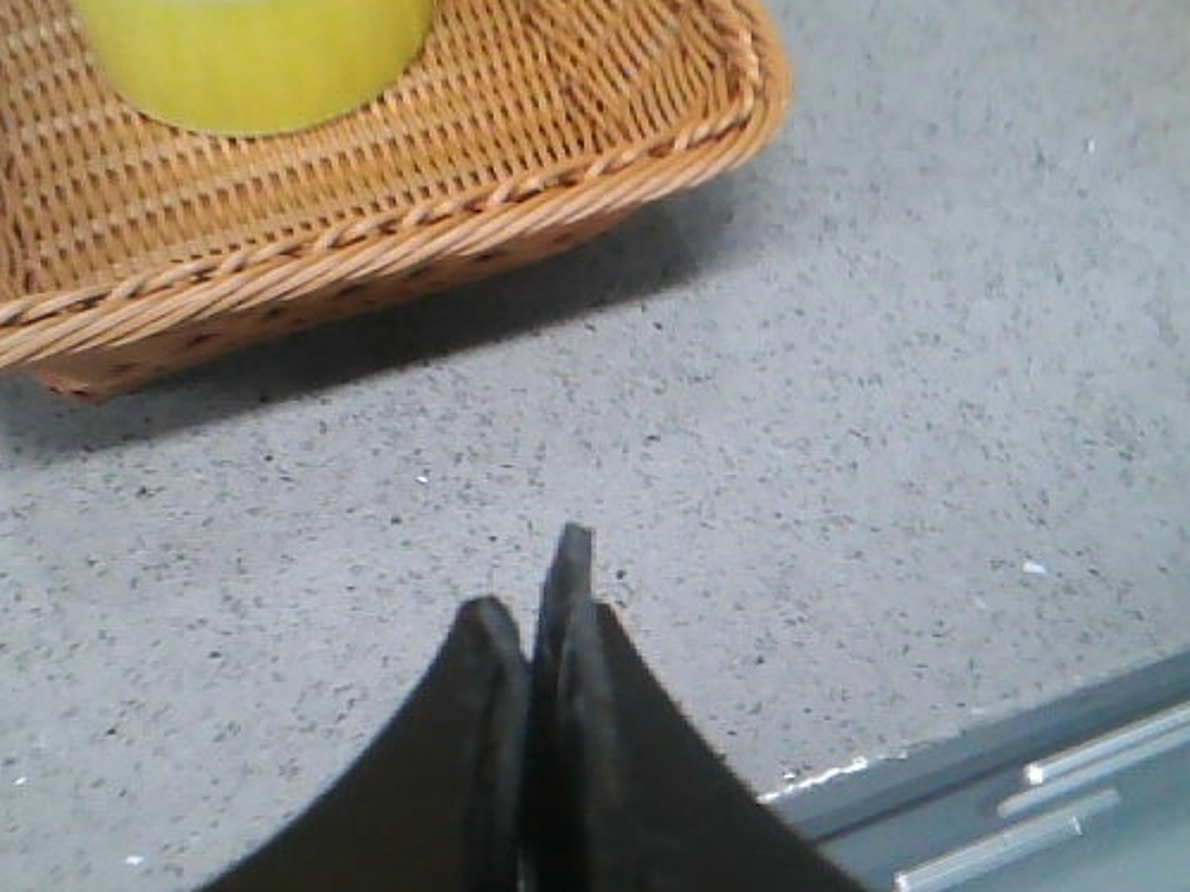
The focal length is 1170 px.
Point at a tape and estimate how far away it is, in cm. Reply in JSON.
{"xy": [273, 41], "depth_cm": 33.3}
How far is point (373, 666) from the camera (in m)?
0.288
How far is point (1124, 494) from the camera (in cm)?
31.0
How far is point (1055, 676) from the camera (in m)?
0.285
